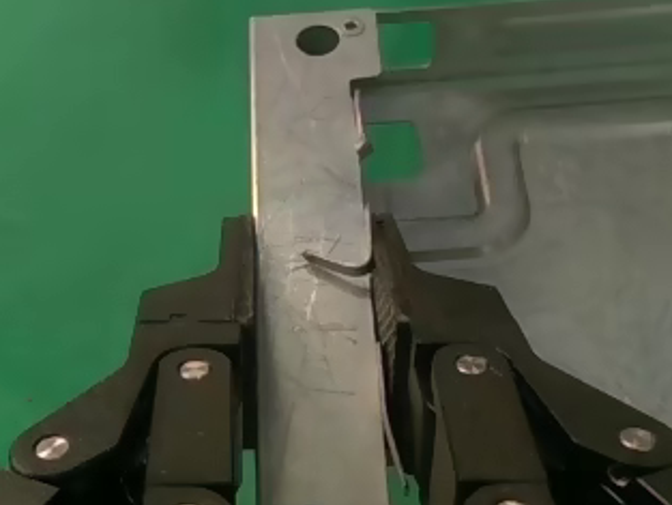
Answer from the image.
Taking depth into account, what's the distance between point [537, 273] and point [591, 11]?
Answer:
0.048 m
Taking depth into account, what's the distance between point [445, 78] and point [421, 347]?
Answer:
0.080 m
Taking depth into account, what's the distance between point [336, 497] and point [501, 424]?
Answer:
0.032 m
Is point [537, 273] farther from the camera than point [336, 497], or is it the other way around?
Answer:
point [537, 273]
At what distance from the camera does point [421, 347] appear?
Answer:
0.117 m
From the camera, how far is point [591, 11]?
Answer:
0.171 m
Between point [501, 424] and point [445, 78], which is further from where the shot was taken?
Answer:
point [445, 78]
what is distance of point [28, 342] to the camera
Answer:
0.297 m
